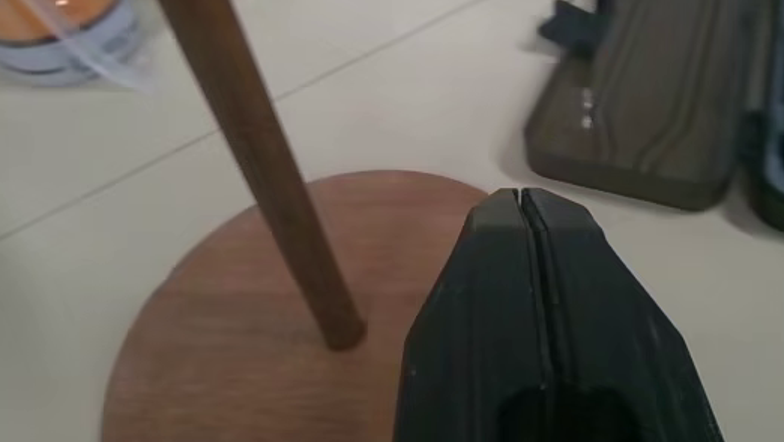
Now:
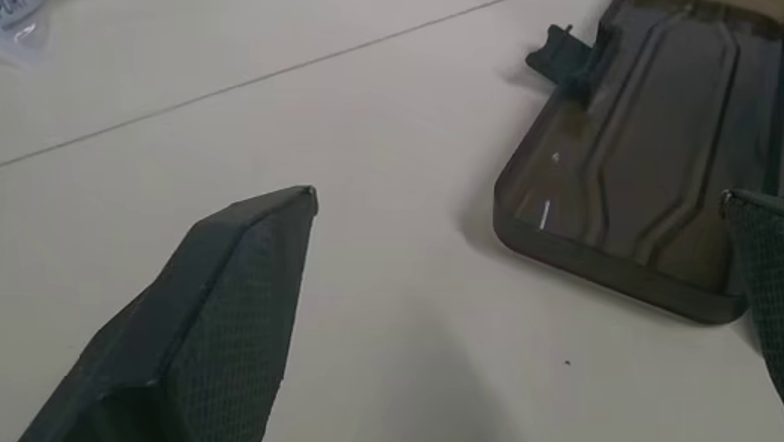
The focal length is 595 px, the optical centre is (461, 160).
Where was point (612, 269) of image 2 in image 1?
[619, 179]
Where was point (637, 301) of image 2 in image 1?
[642, 201]
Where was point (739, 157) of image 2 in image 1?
[718, 84]
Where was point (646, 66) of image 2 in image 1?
[638, 22]
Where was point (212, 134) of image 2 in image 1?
[299, 122]
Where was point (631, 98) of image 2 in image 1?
[627, 50]
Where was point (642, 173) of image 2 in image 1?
[639, 107]
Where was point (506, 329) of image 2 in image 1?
hidden
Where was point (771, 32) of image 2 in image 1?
out of view
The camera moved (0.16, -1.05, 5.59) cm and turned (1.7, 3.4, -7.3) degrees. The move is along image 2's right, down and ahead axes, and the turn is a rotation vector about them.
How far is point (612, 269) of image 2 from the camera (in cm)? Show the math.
In image 1: (619, 179)
Lens distortion: small
Corrected for the turn = (619, 179) rotated by (-1.7, -3.4, 7.3) degrees = (577, 214)
Disparity in y = 214 - 269 = -55 px
Pixels from centre = 214 - 160 = 54 px
Depth = (focal length * move down - pixels from centre * move ahead) / disparity = (595 * (-1.05) - 54 * 5.59) / (-55) = (-624.75 - 301.86) / (-55) = -926.61 / (-55) = 16.8 cm
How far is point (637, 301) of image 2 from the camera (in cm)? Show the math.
In image 1: (642, 201)
Lens distortion: small
Corrected for the turn = (642, 201) rotated by (-1.7, -3.4, 7.3) degrees = (597, 238)
Disparity in y = 238 - 301 = -63 px
Pixels from centre = 238 - 160 = 78 px
Depth = (focal length * move down - pixels from centre * move ahead) / disparity = (595 * (-1.05) - 78 * 5.59) / (-63) = (-624.75 - 436.02) / (-63) = -1060.77 / (-63) = 16.8 cm
